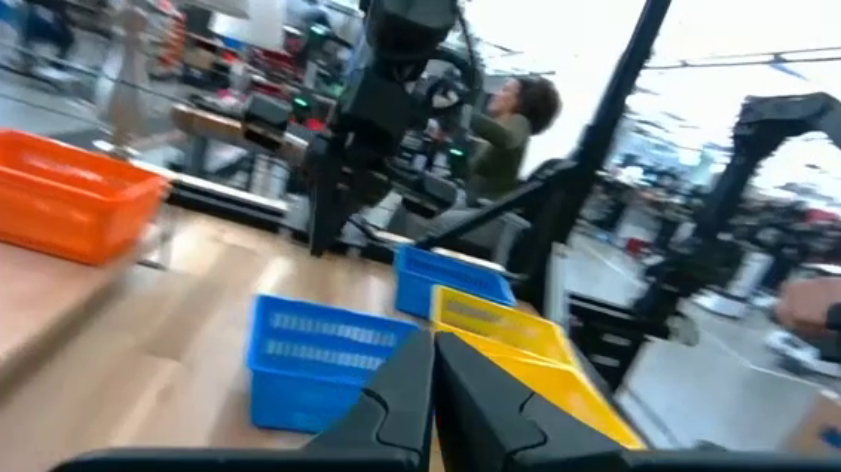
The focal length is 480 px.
Relative to the hand, does the blue basket @ <320, 346> fall on the left or right? Answer: left
i need the depth for the blue basket @ <320, 346>
Answer in inches. Number only. Answer: 17.4
